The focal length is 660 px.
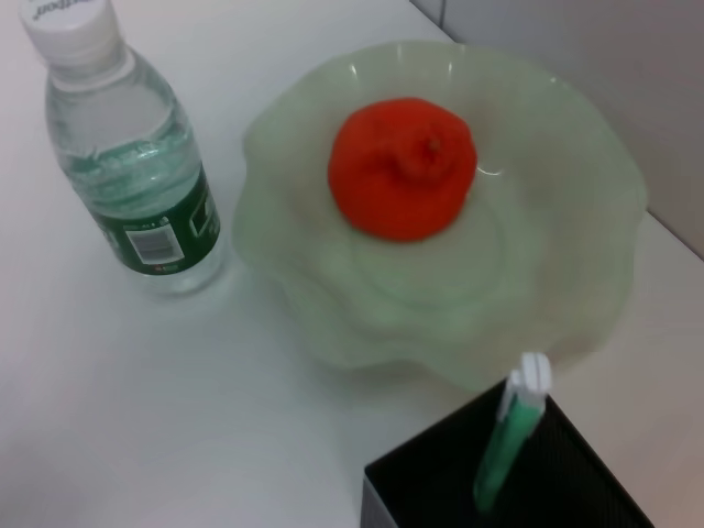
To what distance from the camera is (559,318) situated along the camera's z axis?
35.0cm

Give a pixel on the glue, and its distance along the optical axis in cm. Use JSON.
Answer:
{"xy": [508, 435], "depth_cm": 23.9}

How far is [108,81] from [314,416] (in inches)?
7.36

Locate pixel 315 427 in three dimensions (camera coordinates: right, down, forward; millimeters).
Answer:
(-23, 83, 342)

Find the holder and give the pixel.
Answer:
(429, 495)

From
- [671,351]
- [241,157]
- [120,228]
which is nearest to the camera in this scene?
[120,228]

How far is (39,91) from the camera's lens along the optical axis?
45.7 centimetres

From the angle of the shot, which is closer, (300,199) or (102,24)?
(102,24)

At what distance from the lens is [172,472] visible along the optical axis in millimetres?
331

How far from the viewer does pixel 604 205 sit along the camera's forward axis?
0.359 m

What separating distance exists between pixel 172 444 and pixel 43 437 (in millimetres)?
65

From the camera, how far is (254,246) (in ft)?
1.110

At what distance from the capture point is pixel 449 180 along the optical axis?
0.363 m

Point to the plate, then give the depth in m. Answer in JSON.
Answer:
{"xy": [572, 165], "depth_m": 0.377}

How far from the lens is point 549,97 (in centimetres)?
38.3

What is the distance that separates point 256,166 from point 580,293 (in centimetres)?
18.4

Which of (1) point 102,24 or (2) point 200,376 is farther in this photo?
(2) point 200,376

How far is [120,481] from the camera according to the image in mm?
329

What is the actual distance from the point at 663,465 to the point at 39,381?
0.323 m

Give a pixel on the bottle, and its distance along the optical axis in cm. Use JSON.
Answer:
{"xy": [132, 176], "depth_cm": 28.9}

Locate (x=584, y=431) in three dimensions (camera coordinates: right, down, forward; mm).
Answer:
(115, 85, 343)
